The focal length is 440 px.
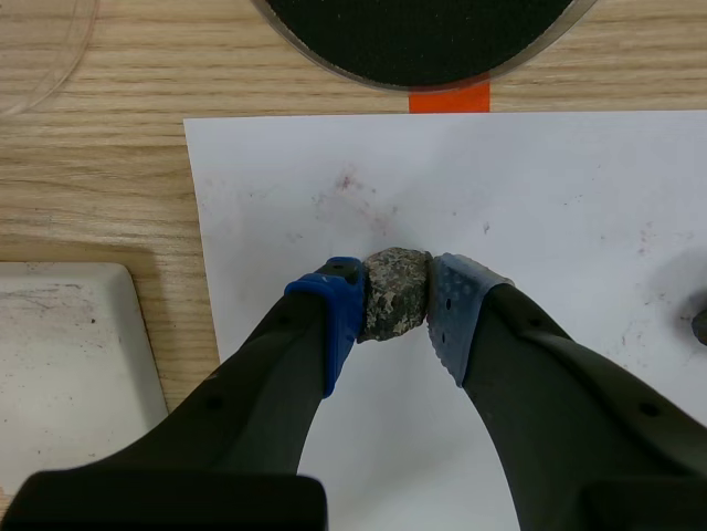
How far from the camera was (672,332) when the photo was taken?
0.13 m

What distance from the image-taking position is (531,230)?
11.9 cm

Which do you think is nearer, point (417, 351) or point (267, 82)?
point (267, 82)

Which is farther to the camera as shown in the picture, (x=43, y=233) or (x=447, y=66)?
(x=43, y=233)

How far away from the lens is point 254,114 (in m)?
0.11

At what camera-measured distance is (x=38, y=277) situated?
119mm

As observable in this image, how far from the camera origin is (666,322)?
0.420 ft

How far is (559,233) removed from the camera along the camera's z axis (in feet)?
0.39

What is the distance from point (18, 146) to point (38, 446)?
97 mm

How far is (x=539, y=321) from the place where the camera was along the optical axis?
0.331 feet

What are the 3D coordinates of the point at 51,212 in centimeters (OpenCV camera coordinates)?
(-8.8, -1.7, 12.4)

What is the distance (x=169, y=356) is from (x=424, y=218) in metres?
0.09

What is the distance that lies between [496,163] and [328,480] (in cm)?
12.5

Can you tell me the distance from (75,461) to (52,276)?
0.225 ft

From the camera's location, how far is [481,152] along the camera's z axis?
0.365 feet

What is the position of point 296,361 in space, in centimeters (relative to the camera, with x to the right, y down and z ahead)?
(-1.4, 2.0, 9.7)

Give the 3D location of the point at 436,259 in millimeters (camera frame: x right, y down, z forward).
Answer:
(23, -4, 124)

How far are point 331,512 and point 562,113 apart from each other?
158mm

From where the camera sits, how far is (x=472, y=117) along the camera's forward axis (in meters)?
0.11

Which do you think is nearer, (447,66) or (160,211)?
(447,66)

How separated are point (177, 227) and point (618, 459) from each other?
0.383 ft
